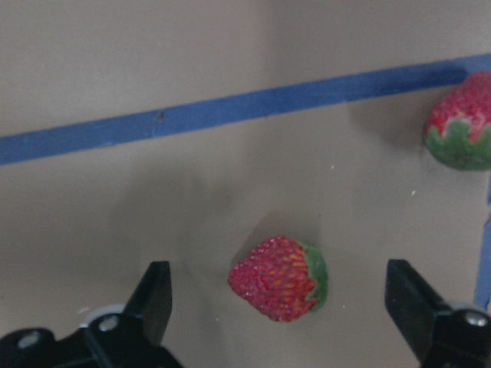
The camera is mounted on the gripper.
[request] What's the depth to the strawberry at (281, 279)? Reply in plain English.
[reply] Estimated at 0.130 meters.
